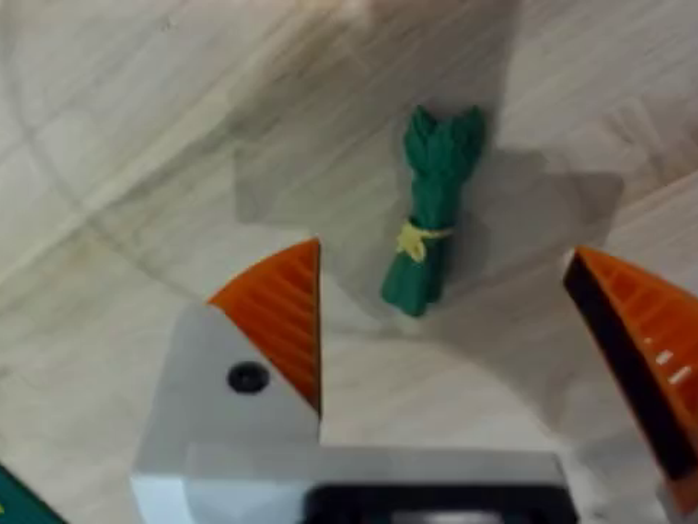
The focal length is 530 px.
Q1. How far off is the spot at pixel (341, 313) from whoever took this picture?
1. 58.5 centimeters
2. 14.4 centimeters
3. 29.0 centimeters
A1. 3

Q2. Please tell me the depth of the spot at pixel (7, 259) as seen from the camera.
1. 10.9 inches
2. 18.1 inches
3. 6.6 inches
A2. 1

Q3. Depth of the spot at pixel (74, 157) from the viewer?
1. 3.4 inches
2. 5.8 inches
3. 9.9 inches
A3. 3

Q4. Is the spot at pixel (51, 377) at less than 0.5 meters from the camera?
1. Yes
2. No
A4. 1

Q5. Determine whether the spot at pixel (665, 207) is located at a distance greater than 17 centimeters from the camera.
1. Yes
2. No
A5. 1

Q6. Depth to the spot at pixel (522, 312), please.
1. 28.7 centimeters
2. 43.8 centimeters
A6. 1

